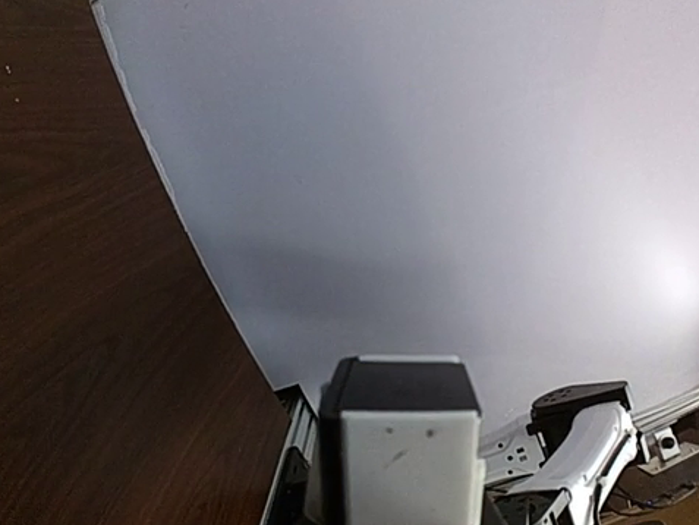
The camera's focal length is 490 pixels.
Operator: Estimate depth: pixel column 220, row 195. Give it in centimetres.
Robot: about 70.5 cm
Operator: closer to camera: pixel column 37, row 279 or pixel column 547, row 151?
Robot: pixel column 37, row 279
Operator: What distance is pixel column 34, row 260 from the camera at (centimetres)?
Robot: about 37.3 cm
Operator: Pixel column 126, row 8 is it farther from camera than pixel column 131, row 228? Reply YES or NO.
Robot: YES
Operator: depth from camera for pixel column 172, row 242
Give it in centimetres.
Robot: about 61.4 cm
Operator: how far pixel column 131, row 228 from pixel column 220, row 195
Give it in centimetres.
Robot: about 19.1 cm
Operator: For the log: distance between pixel column 34, row 260 and pixel column 126, row 8 (centimetres)?
Robot: about 46.6 cm
Operator: Give an estimate of the distance between pixel column 547, row 151 and pixel column 172, row 242. Give it in centimetres.
Robot: about 52.6 cm
